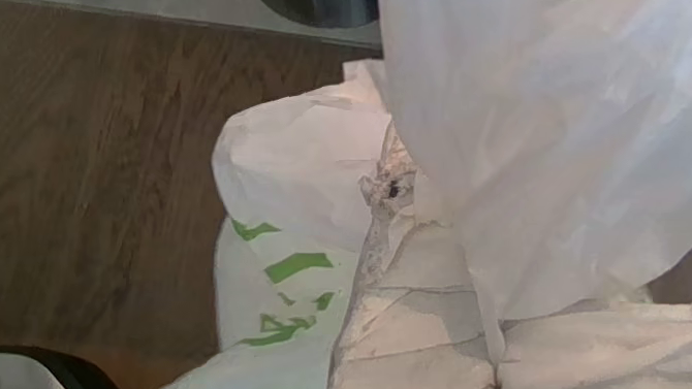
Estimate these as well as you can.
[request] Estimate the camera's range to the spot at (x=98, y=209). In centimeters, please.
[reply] Estimated at 72.6 centimeters.
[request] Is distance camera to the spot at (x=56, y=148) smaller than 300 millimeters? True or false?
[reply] false
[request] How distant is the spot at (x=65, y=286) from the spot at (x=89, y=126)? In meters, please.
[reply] Somewhere around 0.173 meters.
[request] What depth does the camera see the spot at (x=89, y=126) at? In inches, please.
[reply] Roughly 29.6 inches from the viewpoint.
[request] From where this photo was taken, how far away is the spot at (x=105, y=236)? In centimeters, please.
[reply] Roughly 71.8 centimeters from the viewpoint.
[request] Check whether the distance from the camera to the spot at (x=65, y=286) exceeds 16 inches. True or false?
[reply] true
